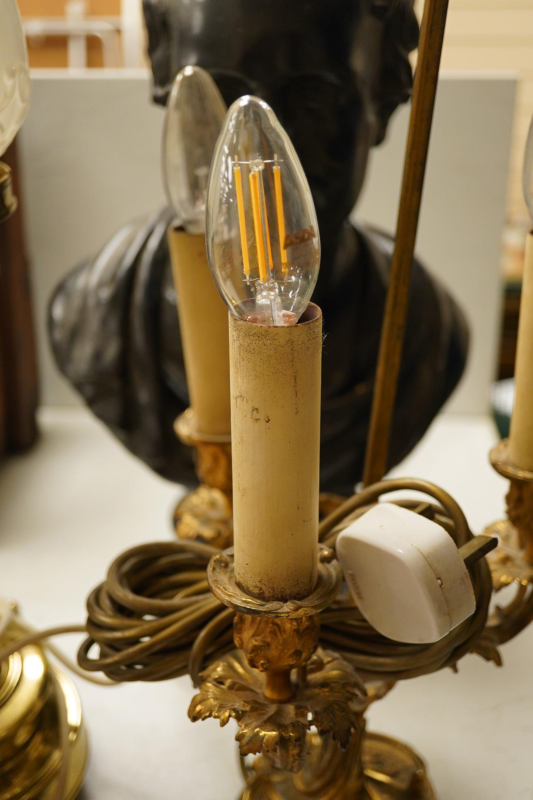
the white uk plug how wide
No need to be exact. 2 inches
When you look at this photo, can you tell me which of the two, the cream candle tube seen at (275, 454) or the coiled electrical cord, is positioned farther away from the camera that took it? the coiled electrical cord
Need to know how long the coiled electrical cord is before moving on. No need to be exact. 6 inches
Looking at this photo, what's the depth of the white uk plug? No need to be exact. 18 inches
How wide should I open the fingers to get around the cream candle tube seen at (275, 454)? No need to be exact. 1 inch
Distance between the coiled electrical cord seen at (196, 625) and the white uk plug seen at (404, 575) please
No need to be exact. 3 inches
